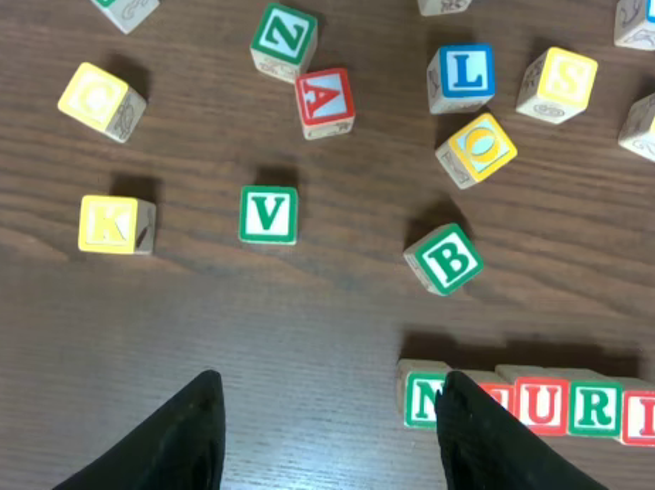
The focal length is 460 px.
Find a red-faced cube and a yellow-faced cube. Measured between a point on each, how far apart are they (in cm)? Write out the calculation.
Red-faced cube: pixel (322, 87), depth ≈ 25.4 cm
Yellow-faced cube: pixel (115, 215), depth ≈ 24.7 cm
Gap across the image ≈ 13.2 cm
Depth gap = 25.4 − 24.7 = 0.7 cm
Straight-line distance = √(gap across the image² + depth gap²) = √(13.2² + 0.7²) = 13.2 cm
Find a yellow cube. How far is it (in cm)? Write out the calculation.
Position in the image: (477, 150)
Edges: (448, 173), (503, 131)
Size in pixels = √((503 − 448)² + (173 − 131)²) = 69 px
Physical size ≈ 3.9 cm
Distance from the camera = focal length × physical size / size in pixels = 460 × 3.9 / 69 = 26.0 cm
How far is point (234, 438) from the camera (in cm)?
27.3
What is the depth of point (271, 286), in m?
0.278
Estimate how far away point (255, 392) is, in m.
0.275
